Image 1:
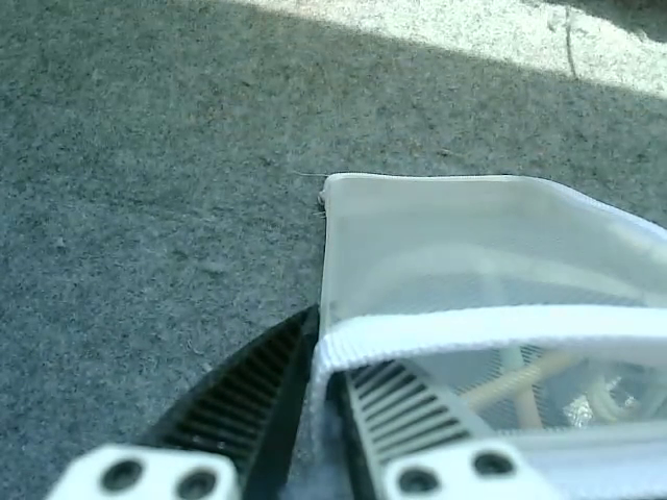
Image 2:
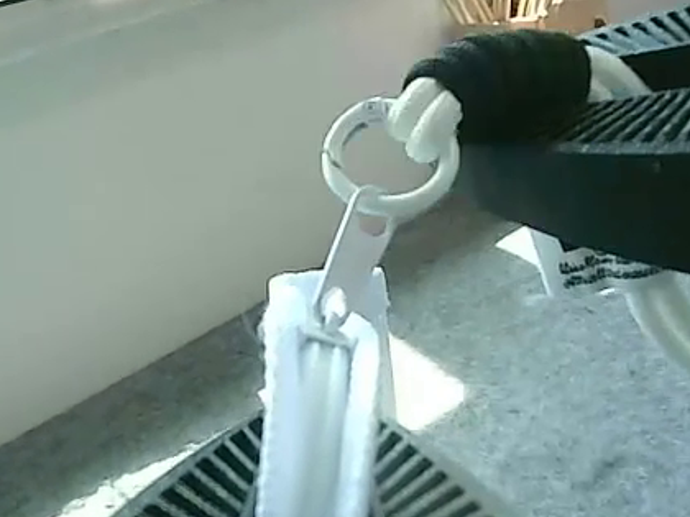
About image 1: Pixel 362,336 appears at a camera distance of 10.9 cm.
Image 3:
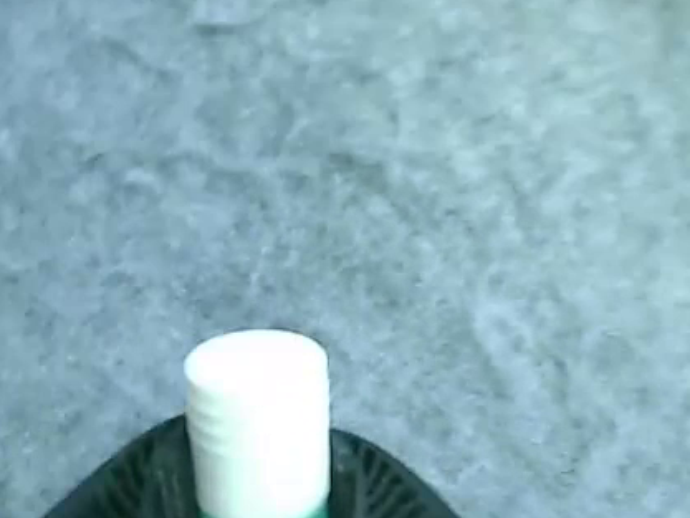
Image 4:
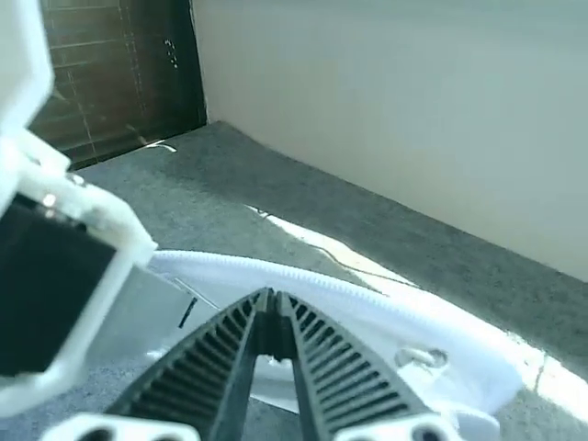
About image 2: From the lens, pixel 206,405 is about 49.2 cm away.
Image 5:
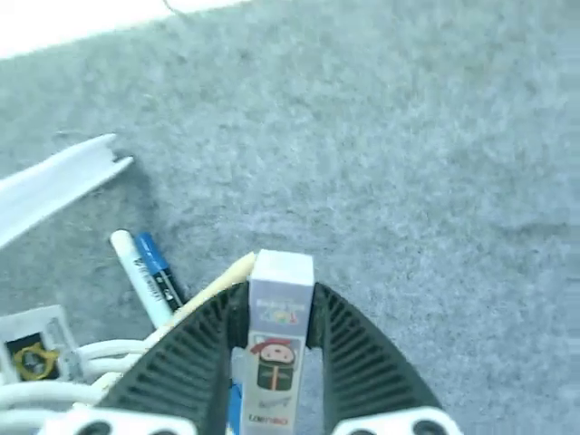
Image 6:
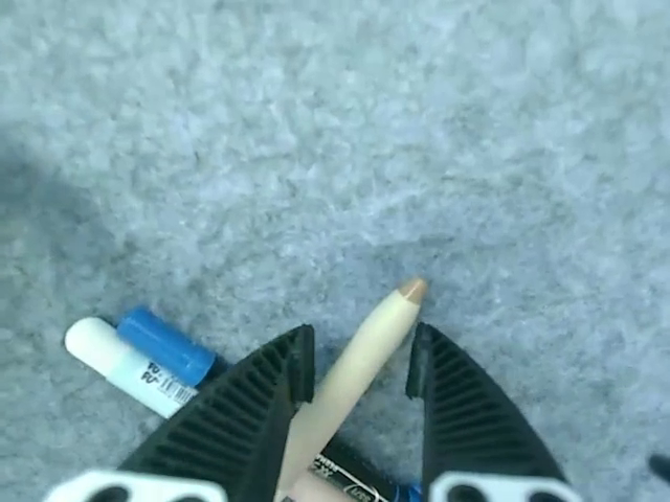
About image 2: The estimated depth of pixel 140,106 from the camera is 52.0 cm.
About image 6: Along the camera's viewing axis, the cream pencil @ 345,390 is 11.9 cm out.
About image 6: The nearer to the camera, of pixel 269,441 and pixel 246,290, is pixel 269,441.
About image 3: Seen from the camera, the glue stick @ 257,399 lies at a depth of 10.6 cm.
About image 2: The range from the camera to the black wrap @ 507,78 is 15.0 cm.
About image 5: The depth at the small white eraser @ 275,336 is 11.8 cm.
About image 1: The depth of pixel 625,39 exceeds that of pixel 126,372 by 4.2 cm.
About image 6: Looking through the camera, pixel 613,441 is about 14.4 cm away.
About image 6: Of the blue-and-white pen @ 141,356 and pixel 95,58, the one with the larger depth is the blue-and-white pen @ 141,356.
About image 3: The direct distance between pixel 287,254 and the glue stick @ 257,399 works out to 6.9 cm.
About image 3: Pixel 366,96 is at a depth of 17.0 cm.
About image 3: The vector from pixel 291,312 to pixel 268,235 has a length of 1.8 cm.
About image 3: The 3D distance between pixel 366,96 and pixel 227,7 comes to 3.6 cm.
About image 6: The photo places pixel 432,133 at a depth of 10.7 cm.
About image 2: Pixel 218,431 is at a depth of 46.5 cm.
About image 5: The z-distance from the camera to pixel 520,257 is 19.9 cm.
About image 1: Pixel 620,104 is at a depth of 28.7 cm.
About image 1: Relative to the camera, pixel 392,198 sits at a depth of 26.0 cm.
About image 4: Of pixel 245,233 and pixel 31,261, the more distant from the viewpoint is pixel 245,233.
